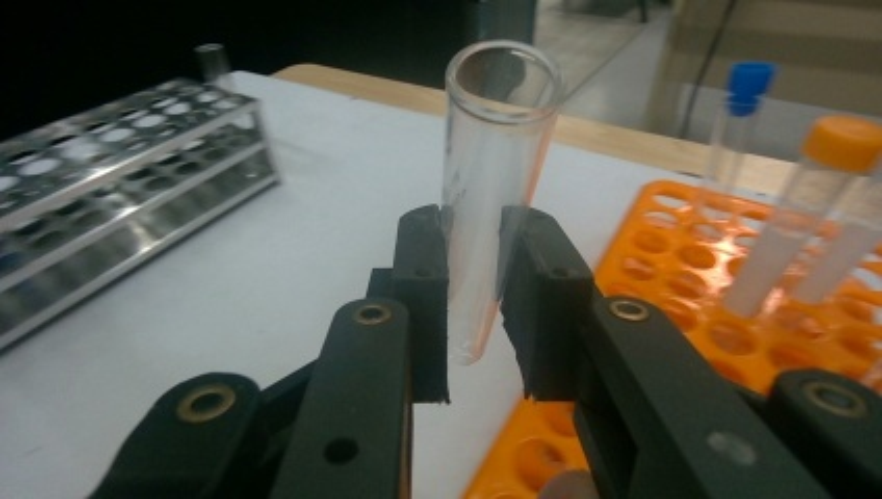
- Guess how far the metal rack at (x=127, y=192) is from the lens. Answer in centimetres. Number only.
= 29.5
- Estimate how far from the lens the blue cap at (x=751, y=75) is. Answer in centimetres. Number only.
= 18.9
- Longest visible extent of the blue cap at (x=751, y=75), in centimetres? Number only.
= 2.1
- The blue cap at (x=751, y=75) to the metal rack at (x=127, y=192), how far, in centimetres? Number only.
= 35.5
